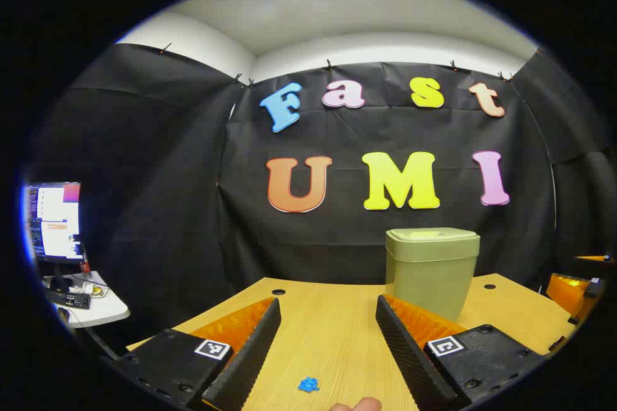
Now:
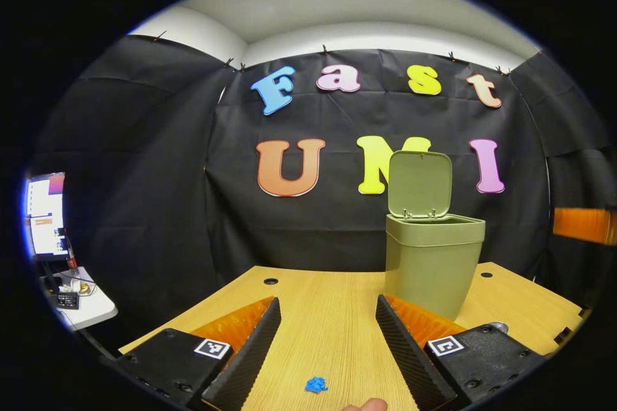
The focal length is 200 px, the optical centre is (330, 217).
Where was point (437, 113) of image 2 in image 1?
[441, 126]
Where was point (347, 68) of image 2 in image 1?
[351, 83]
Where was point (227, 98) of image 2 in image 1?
[237, 115]
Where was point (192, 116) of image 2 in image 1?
[204, 133]
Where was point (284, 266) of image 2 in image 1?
[292, 278]
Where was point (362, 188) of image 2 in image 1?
[367, 204]
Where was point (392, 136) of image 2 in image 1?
[396, 151]
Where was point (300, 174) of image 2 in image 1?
[308, 190]
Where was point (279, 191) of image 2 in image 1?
[288, 207]
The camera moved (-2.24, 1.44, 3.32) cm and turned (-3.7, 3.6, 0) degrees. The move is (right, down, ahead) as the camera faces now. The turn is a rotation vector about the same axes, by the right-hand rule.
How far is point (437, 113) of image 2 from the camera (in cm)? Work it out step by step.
Same point in image 1: (441, 126)
Lens distortion: too large to triangulate
Estimated depth ≈ 71.2 cm
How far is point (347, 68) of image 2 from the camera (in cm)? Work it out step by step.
Same point in image 1: (351, 83)
Lens distortion: too large to triangulate
Estimated depth ≈ 74.0 cm
